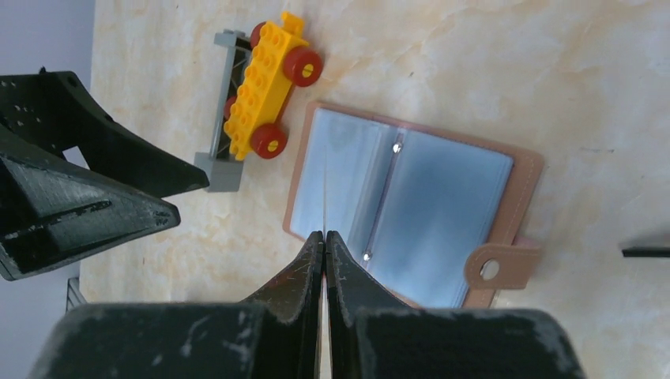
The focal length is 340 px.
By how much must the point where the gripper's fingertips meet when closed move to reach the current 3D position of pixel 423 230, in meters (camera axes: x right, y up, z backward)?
(0.054, -0.002, -0.048)

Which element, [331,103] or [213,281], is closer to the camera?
[331,103]

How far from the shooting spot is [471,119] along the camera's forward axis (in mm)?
186

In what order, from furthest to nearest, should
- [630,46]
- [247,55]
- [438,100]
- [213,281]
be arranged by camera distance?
[213,281] → [247,55] → [438,100] → [630,46]

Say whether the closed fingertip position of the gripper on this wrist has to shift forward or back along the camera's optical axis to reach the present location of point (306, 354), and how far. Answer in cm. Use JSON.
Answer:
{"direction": "back", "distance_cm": 9.6}

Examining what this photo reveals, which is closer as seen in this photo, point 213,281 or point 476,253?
point 476,253

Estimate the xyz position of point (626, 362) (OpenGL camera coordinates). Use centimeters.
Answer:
(12.6, -7.4, -14.6)

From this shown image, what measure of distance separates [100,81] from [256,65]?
1.533 ft

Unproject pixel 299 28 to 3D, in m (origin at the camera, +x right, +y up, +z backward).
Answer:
(-0.026, 0.121, -0.251)

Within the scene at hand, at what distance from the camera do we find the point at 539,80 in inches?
6.50

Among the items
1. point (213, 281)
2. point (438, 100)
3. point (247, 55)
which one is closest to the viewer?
point (438, 100)

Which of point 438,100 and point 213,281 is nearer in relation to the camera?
point 438,100

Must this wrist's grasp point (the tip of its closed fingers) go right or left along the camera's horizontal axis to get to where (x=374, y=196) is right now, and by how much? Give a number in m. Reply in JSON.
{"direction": "right", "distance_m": 0.029}

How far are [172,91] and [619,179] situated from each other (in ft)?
1.400

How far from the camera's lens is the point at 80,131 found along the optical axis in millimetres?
231

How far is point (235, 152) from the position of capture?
0.963ft

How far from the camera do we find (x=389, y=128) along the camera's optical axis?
0.700 feet

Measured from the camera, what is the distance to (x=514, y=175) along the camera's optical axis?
6.72 inches

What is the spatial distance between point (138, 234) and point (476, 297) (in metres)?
0.187

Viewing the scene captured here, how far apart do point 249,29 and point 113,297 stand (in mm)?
496

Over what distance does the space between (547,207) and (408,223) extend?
7.2cm

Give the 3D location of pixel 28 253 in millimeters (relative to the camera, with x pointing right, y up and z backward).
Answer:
(-157, -32, -174)

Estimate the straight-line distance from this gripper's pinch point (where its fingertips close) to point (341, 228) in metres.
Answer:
0.084

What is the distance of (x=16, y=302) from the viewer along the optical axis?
666 millimetres

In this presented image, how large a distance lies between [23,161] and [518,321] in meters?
0.212

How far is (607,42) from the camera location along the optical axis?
0.487 ft

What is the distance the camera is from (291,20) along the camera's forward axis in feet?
0.810
